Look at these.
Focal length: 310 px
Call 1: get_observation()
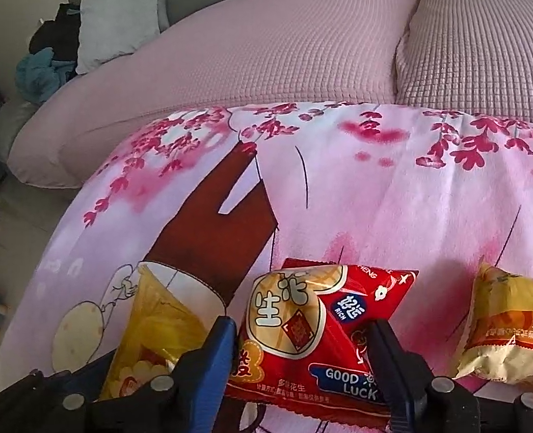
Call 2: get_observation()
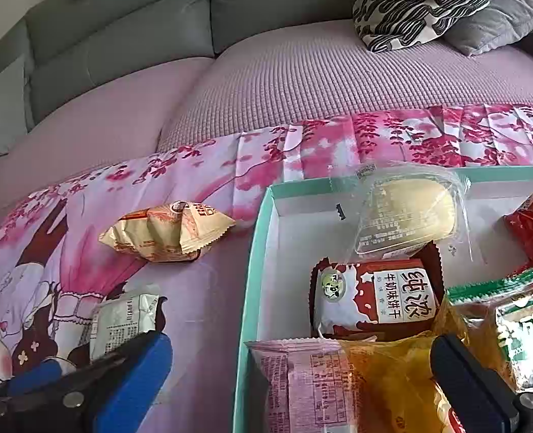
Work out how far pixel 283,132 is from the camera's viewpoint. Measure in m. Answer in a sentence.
Its depth is about 0.345 metres.
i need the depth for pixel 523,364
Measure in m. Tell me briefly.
0.091 metres.
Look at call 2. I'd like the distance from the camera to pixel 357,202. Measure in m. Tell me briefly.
0.183 metres.
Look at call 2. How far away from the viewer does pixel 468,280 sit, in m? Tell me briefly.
Close to 0.142 metres.
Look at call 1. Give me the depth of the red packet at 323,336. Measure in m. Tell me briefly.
0.094 metres from the camera.
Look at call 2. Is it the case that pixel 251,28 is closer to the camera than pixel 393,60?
No
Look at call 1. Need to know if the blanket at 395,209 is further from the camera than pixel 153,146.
No
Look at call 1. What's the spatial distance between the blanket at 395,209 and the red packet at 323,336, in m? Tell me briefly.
Close to 0.096 metres.
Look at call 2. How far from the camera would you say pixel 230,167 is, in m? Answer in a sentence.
Its depth is about 0.317 metres.
